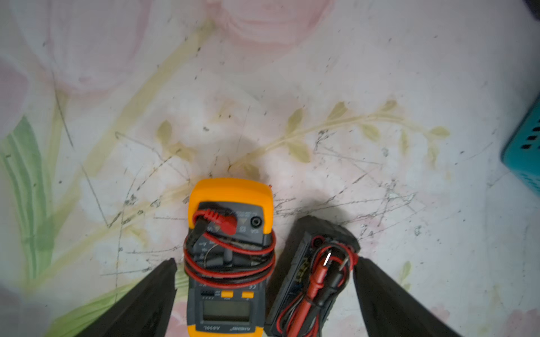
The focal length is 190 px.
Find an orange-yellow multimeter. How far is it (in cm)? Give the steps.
Pixel: (229, 257)
Edge pixels: (184, 257), (274, 257)
Apparent size = 274 − 184 = 90 px
True size ≈ 6.9 cm
Depth = focal length × true size ÷ apparent size = 190 × 6.9 ÷ 90 = 14.6 cm
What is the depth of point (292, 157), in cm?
18.4
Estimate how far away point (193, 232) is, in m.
0.131
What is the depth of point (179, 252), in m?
0.182
